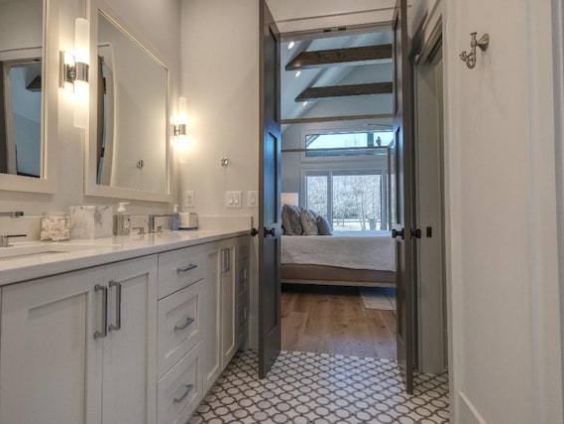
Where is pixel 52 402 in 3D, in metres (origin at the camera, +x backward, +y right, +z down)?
(-0.66, -0.51, 0.43)

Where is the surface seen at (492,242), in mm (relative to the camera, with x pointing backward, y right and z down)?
(-995, 663, 97)

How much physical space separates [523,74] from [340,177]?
6669 mm

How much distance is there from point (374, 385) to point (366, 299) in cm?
184

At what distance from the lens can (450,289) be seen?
130cm

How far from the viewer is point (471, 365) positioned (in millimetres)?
1156

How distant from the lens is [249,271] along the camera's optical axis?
2.27 meters

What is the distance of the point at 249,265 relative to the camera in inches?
89.3

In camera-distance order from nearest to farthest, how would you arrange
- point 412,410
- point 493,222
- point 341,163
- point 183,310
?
point 493,222 → point 183,310 → point 412,410 → point 341,163

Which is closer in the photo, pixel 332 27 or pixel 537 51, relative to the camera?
pixel 537 51

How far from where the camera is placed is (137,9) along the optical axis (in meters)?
1.89

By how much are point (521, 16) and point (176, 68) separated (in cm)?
222

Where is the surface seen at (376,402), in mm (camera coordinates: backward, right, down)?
(-1611, 486, 989)

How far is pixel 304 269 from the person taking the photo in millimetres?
3710

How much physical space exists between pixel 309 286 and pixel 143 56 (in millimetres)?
3232

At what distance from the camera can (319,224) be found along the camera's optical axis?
14.1 ft

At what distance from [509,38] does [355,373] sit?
1.81 meters

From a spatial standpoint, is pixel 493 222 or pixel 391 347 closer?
pixel 493 222

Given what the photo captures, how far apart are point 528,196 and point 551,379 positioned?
425 mm

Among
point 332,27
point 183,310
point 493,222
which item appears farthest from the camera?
point 332,27

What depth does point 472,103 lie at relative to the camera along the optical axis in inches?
44.0

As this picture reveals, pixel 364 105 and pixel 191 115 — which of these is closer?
pixel 191 115

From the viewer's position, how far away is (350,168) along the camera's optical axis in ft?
24.0
